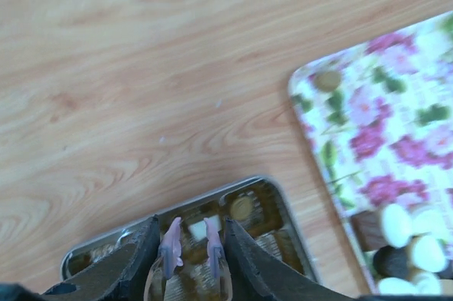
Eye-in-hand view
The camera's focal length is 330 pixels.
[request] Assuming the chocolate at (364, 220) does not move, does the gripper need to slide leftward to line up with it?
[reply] no
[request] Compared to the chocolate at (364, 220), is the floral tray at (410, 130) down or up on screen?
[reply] up
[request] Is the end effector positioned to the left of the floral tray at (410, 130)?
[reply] yes
